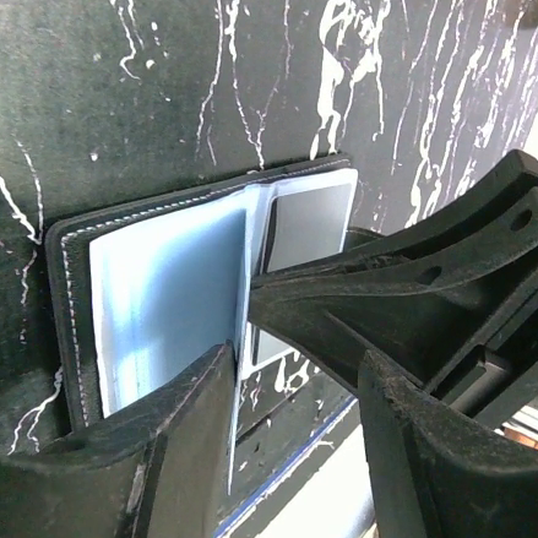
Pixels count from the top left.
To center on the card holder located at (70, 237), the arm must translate left.
